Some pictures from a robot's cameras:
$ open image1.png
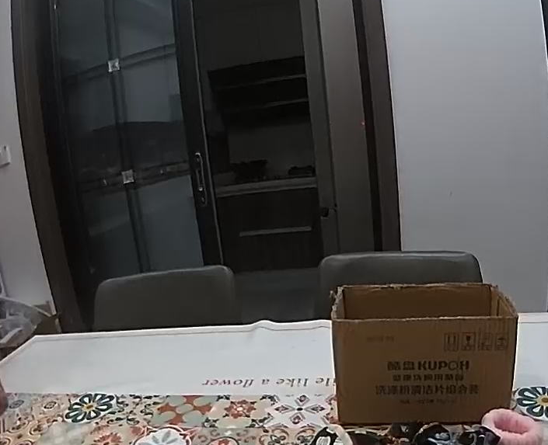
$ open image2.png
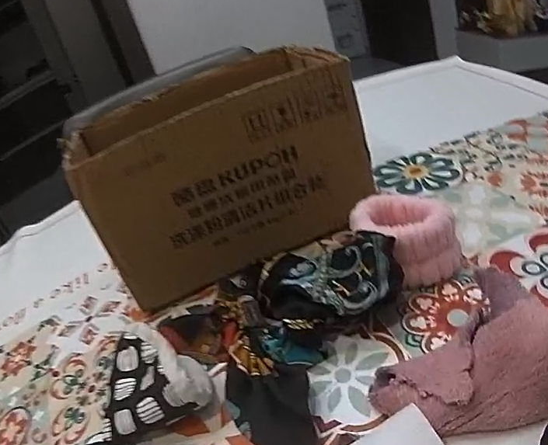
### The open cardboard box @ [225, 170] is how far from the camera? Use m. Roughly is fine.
~0.4 m.

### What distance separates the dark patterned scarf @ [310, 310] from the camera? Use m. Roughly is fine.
~0.3 m.

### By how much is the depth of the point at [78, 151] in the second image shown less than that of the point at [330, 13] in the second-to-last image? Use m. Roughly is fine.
1.4 m.

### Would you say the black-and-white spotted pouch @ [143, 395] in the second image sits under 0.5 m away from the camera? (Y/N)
Y.

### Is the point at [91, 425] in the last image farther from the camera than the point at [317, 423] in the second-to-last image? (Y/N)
N.

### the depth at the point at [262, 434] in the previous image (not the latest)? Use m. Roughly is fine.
~0.6 m.

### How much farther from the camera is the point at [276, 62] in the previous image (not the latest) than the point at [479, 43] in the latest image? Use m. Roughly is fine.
1.5 m.

